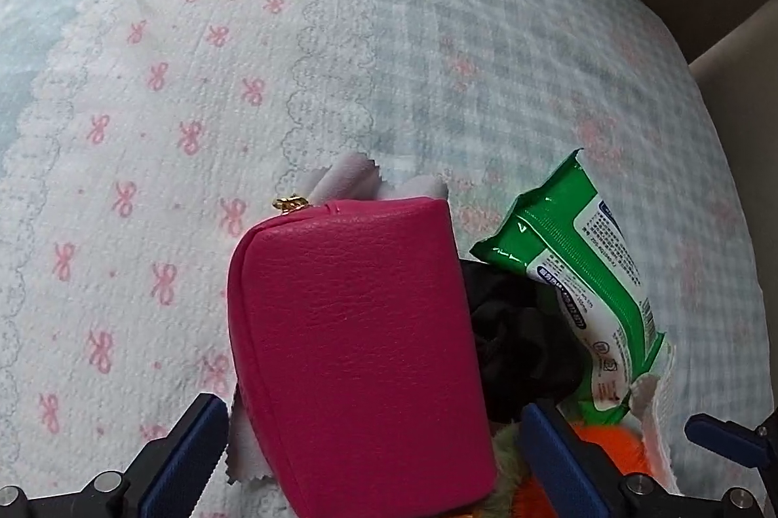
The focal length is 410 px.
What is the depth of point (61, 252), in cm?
12.7
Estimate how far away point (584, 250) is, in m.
0.142
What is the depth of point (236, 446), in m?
0.129
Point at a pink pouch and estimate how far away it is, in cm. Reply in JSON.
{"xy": [355, 359], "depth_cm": 10.4}
